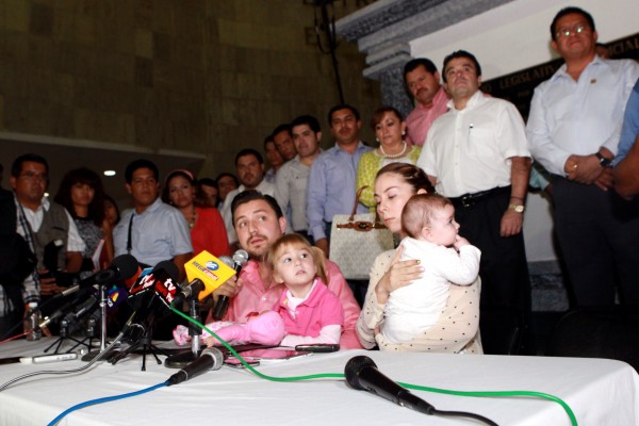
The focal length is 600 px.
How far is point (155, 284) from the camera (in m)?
1.516
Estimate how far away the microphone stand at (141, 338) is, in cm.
153.7
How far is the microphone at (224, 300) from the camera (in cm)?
182.6
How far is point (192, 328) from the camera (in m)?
1.513
